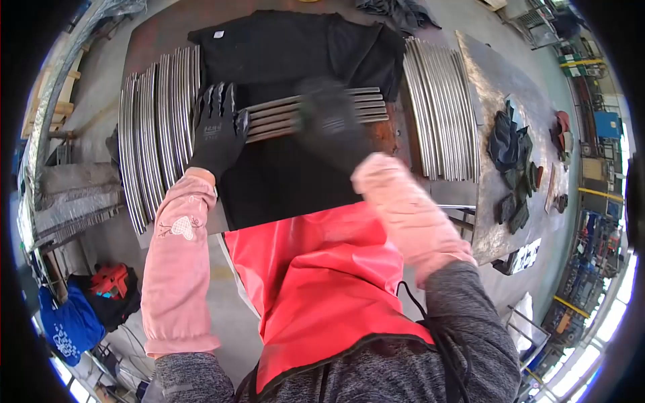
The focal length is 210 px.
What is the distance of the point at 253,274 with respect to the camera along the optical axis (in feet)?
1.391

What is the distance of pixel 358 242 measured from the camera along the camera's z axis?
0.510 metres

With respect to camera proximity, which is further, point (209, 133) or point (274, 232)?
point (274, 232)

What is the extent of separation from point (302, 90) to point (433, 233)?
1.029 feet

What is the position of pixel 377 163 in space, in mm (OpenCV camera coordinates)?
(79, -63, 308)

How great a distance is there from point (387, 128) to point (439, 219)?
21.2 centimetres

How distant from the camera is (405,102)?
1.260ft

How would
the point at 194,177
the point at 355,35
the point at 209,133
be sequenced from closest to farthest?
the point at 194,177 < the point at 209,133 < the point at 355,35

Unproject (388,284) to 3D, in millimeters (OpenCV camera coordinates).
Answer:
(157, 204, 475)

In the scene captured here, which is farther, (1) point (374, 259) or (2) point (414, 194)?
(1) point (374, 259)

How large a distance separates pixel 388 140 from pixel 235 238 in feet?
1.331

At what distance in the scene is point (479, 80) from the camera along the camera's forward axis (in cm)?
39.7

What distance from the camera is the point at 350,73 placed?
0.351m

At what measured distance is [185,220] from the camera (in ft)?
0.743

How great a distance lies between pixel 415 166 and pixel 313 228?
0.968 feet

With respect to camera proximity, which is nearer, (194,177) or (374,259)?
(194,177)

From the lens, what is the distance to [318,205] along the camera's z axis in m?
0.368

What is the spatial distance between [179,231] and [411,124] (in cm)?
45.9

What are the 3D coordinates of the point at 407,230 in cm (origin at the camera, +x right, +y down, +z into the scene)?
(12.3, 4.0, 29.5)

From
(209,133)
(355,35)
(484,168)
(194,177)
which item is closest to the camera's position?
(194,177)

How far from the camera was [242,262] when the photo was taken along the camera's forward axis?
0.436 metres

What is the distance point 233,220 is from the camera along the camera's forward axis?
1.227 ft

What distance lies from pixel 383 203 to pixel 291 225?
0.276 meters
